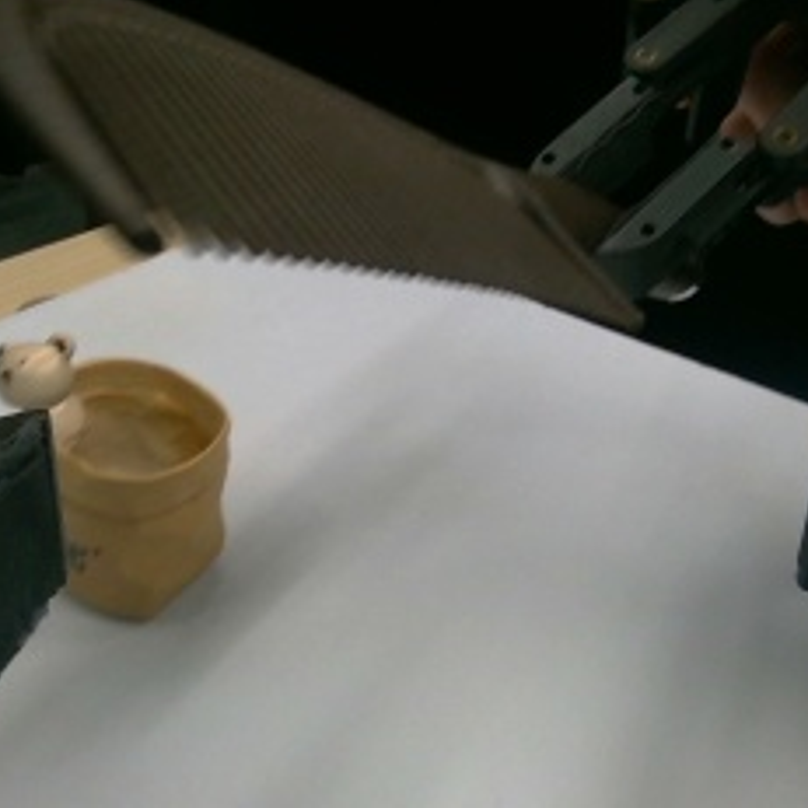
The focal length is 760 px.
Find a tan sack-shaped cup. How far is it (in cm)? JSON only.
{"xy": [138, 421], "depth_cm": 31.9}
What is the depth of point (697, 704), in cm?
31.2
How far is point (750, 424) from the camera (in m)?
0.50
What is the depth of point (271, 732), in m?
0.27
